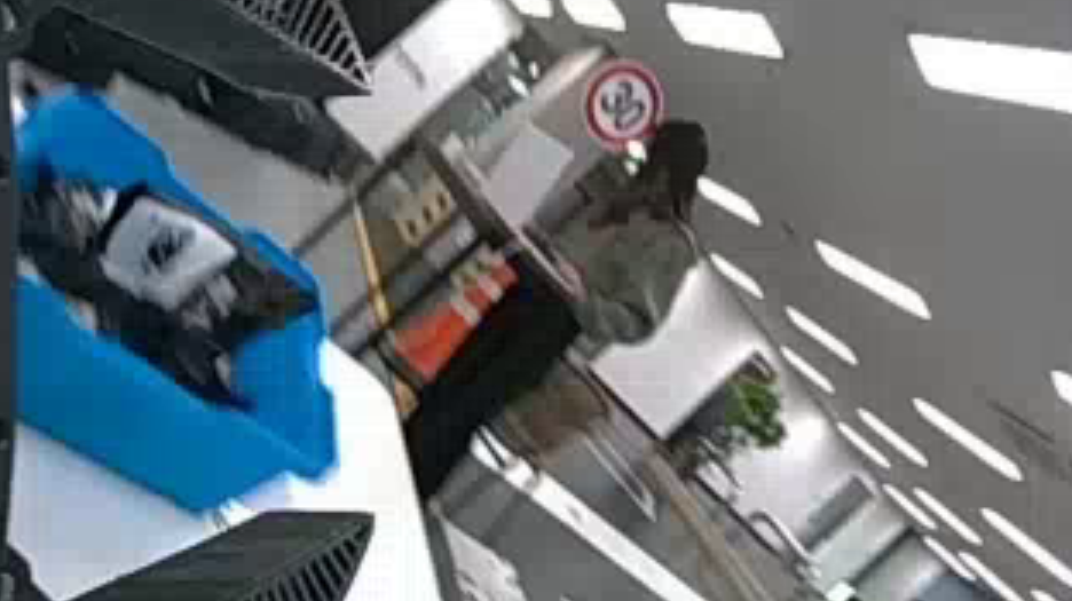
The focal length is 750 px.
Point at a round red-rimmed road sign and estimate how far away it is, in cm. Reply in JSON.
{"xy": [627, 91], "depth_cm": 388.2}
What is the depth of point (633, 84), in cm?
389.0
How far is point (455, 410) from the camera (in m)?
2.038
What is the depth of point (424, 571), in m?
0.618
